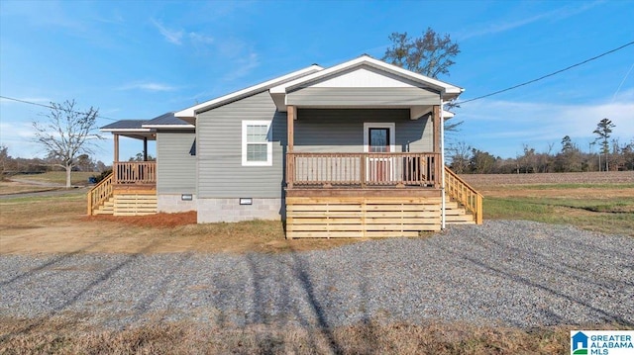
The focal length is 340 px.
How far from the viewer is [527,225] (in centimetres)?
967

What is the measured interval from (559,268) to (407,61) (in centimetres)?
2311

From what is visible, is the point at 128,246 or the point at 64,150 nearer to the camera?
the point at 128,246

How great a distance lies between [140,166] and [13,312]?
10833 millimetres

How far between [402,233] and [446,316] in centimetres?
498

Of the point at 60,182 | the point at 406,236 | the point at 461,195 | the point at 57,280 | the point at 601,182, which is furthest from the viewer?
the point at 60,182

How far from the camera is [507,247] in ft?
24.1

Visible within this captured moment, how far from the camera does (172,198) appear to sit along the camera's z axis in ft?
44.0

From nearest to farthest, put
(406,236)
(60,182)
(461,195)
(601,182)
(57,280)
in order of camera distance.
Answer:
(57,280) → (406,236) → (461,195) → (601,182) → (60,182)

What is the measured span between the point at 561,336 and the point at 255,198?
28.7 feet

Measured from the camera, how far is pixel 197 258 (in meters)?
7.02

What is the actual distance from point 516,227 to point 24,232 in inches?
572

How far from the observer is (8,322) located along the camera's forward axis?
3.81 metres

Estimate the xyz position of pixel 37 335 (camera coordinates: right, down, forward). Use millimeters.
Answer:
(-2837, 1607, 3455)

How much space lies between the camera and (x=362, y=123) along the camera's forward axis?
11023 mm

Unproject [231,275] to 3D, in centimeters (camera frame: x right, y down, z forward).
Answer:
(-145, 166, 578)

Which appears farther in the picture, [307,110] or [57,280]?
[307,110]

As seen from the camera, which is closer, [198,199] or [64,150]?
[198,199]

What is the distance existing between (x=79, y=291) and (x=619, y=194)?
28.5 m

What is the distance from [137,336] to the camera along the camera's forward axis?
11.2 feet

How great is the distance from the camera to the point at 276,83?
10906 mm

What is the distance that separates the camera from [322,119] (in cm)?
1102

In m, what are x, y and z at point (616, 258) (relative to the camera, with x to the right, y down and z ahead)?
(5.60, 1.52, 6.37)
